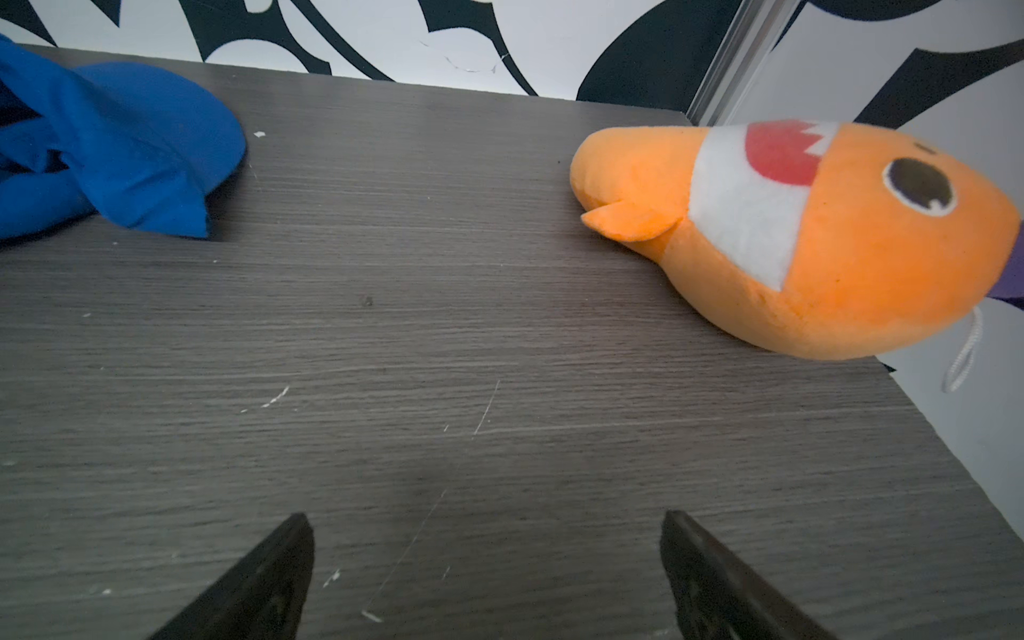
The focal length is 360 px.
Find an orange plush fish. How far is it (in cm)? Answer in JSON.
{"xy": [830, 238], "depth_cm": 13.8}
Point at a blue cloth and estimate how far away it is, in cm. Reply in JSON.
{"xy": [119, 141], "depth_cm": 17.6}
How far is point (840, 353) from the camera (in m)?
0.154
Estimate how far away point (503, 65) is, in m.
0.375
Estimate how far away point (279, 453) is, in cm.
14.2
